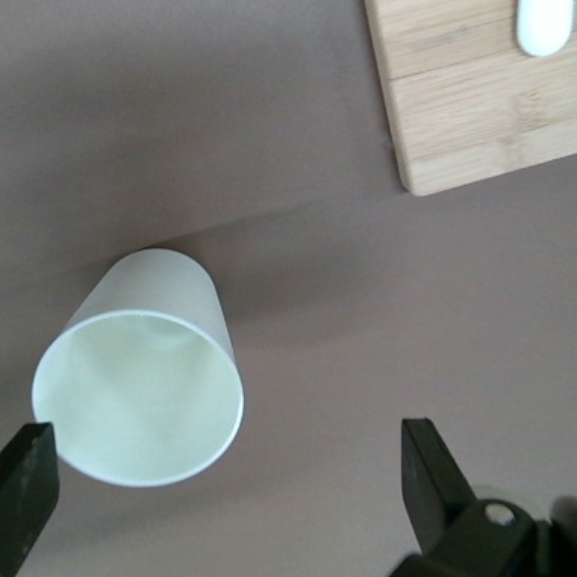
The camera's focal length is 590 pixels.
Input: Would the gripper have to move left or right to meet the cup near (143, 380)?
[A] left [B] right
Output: A
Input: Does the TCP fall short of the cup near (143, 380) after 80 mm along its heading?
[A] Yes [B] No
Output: A
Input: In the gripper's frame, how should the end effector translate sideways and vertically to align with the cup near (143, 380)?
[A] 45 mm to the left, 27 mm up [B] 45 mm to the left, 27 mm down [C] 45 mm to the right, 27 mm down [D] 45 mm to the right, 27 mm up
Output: B
